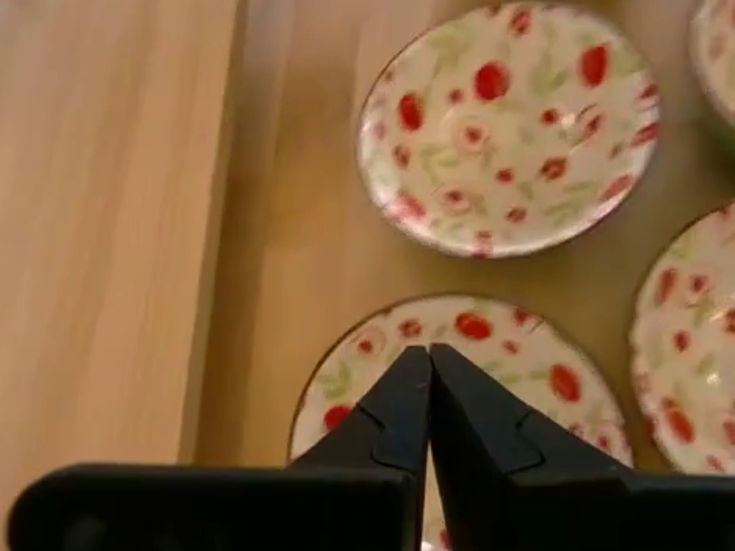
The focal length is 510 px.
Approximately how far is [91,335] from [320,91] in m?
0.187

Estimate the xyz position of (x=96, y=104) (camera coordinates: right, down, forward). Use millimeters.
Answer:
(-161, -102, 301)

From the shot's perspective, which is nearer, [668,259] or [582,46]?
[668,259]

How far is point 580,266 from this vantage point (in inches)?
9.22

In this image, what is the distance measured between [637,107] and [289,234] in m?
0.177

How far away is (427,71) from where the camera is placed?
9.44 inches

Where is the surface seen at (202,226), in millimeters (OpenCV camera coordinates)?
(-82, -24, 252)

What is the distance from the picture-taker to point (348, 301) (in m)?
0.260

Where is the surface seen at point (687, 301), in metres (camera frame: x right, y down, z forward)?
(0.125, 0.010, 0.195)

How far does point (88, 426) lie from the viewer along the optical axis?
0.781 feet

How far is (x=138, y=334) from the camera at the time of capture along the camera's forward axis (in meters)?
0.245

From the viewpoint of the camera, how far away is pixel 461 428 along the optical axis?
73mm

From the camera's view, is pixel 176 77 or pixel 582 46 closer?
pixel 582 46

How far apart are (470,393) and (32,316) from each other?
272mm

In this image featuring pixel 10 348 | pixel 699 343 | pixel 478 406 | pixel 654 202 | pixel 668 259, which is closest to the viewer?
pixel 478 406

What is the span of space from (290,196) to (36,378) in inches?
6.36

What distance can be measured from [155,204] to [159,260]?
0.032 meters

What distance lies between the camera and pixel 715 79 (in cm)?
21.9

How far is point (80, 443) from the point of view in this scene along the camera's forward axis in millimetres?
237

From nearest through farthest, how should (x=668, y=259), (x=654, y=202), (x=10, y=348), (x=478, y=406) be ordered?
(x=478, y=406), (x=668, y=259), (x=654, y=202), (x=10, y=348)

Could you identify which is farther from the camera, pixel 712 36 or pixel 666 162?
pixel 666 162

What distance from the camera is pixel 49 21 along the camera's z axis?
0.339m

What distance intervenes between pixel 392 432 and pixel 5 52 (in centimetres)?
40.7
